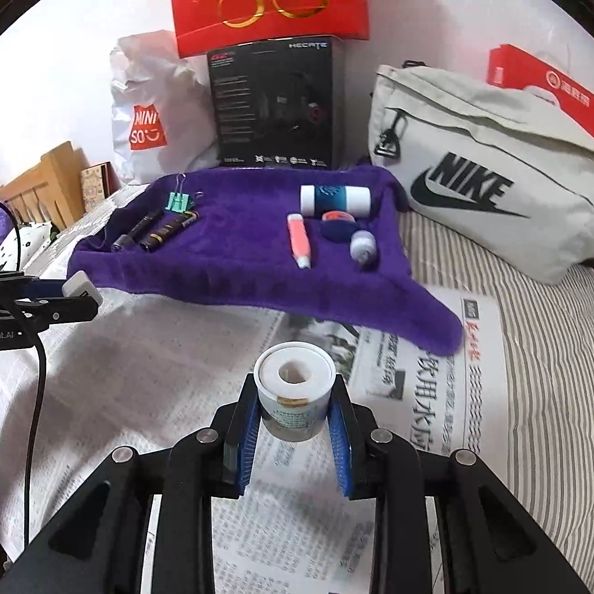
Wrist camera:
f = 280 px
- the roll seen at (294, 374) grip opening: 3 centimeters
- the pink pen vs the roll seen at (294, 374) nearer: the roll
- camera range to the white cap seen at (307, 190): 28 centimeters
